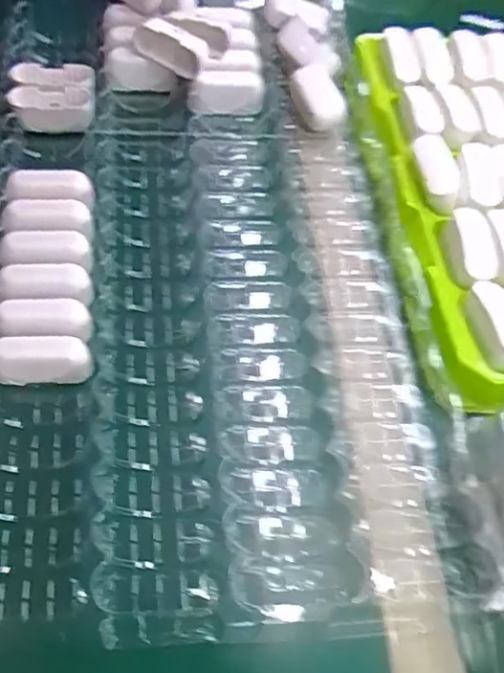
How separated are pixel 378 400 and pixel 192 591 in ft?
0.599

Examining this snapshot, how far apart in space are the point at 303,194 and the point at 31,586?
37.4cm

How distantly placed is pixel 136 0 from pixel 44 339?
36.7 centimetres

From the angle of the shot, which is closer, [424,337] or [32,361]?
[32,361]

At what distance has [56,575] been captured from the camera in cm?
29.5

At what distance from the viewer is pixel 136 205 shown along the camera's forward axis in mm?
481

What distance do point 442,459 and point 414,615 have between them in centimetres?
10.4

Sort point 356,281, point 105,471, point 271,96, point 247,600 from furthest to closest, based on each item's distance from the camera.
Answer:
point 271,96 > point 356,281 > point 105,471 > point 247,600

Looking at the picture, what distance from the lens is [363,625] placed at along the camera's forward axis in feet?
1.014

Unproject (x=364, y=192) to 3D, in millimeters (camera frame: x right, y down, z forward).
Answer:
(88, -110, 528)

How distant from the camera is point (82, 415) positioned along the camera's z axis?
36.4cm

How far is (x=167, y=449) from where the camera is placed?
35.9cm

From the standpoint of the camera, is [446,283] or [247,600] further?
[446,283]

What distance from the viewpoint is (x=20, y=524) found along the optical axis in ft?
1.014

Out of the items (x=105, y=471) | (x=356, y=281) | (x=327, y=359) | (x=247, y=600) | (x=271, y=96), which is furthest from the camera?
(x=271, y=96)

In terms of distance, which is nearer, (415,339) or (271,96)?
(415,339)

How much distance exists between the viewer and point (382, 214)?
493mm

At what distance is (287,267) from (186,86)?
19.6 cm

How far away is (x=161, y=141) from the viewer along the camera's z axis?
53.5cm

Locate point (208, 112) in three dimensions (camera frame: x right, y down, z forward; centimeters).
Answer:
(-4.4, -18.6, 55.2)

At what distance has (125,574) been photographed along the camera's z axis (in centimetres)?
30.2

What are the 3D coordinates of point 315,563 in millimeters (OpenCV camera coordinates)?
(37, 136, 328)

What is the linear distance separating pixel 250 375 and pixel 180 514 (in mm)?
113
